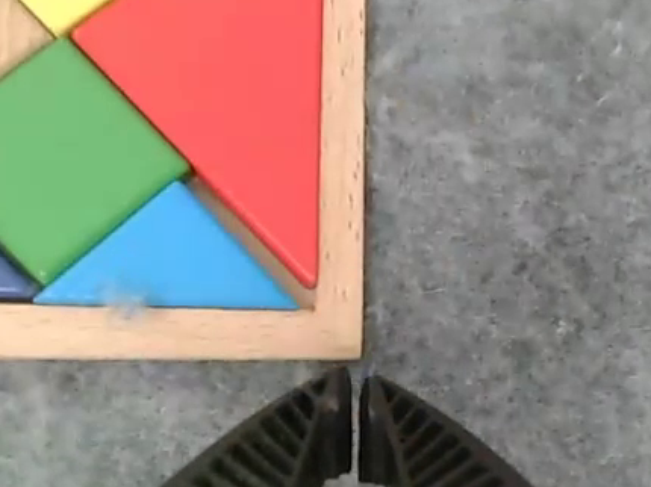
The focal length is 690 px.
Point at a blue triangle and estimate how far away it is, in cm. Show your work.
Location: (170, 257)
Edge pixels: (165, 306), (168, 185)
Span in the image = sqrt((168 - 165)^2 + (306 - 185)^2) = 121 px
Real span ≈ 2.4 cm
Distance = focal length * real span / span in the image = 690 * 2.4 / 121 = 13.7 cm
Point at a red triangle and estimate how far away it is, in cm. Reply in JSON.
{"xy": [214, 43], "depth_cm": 14.2}
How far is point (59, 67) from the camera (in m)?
0.14
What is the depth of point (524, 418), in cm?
14.4
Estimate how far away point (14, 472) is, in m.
0.13
